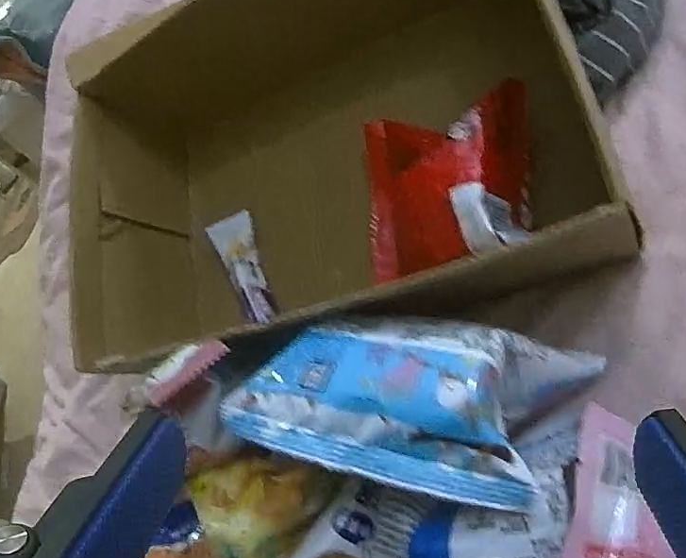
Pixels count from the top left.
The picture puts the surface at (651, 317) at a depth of 21.9 centimeters.
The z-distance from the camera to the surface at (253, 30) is 31.4 centimeters.
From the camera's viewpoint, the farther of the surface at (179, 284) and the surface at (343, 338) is the surface at (179, 284).
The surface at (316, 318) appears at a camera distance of 22.1 centimeters.
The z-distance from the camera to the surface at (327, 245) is 33.3 centimeters.
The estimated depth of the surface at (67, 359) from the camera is 46.5 centimeters.
